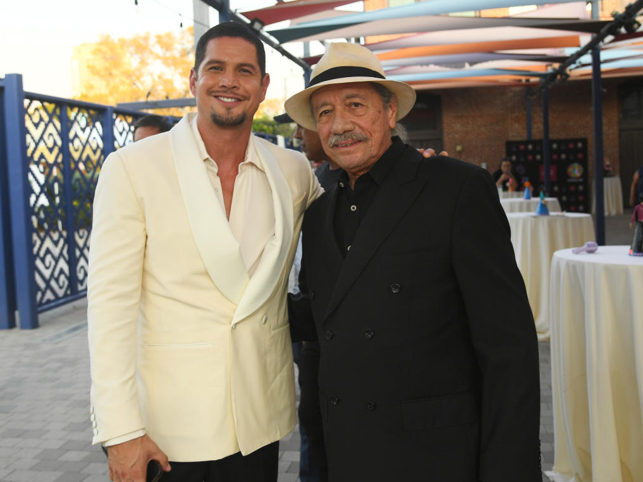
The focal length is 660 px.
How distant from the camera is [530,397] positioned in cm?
159

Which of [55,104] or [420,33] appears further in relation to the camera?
[420,33]

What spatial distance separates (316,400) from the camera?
2.75 metres

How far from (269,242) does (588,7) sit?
15.8m

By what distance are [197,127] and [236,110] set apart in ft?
0.44

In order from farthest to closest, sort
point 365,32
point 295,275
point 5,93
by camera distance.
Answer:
point 365,32 → point 5,93 → point 295,275

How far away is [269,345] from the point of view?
182cm

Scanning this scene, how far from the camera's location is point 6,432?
13.6 feet

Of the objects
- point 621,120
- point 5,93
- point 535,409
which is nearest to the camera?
point 535,409

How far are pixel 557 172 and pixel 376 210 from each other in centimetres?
1721

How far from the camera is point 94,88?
96.3 ft

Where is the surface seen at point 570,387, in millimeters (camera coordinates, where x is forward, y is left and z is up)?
(3157, -1175, -692)

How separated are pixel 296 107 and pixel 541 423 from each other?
9.62ft

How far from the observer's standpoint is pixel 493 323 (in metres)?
1.58

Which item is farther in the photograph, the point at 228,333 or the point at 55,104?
the point at 55,104

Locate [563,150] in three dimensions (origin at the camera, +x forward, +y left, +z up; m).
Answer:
(17.67, -6.38, 2.39)

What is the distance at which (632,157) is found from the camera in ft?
68.2

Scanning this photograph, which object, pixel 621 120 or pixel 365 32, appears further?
pixel 621 120

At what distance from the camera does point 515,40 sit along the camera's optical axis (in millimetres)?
10304

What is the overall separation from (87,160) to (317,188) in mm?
6811

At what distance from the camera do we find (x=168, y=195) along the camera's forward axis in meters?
1.72

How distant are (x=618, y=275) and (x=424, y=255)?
1731 millimetres

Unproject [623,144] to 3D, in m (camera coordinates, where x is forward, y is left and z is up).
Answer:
(20.79, -9.37, 2.98)
